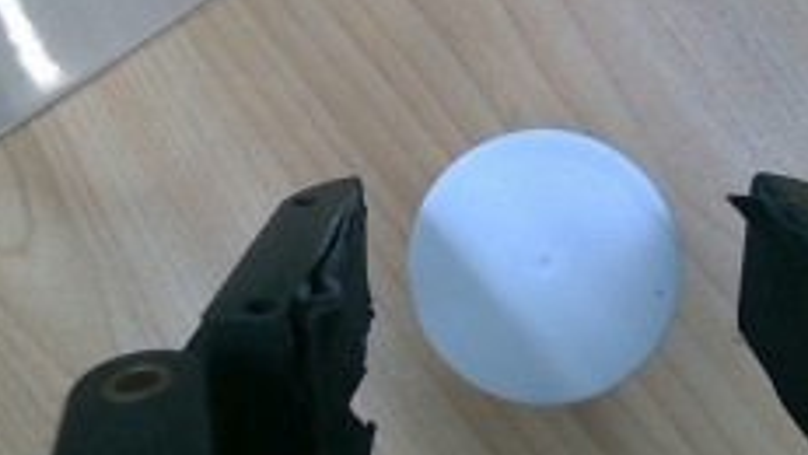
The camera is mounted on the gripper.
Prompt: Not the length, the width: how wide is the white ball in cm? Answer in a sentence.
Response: The real-world width of the white ball is close to 3.9cm.

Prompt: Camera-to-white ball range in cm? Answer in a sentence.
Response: The white ball has a depth from the camera of 10.8cm.

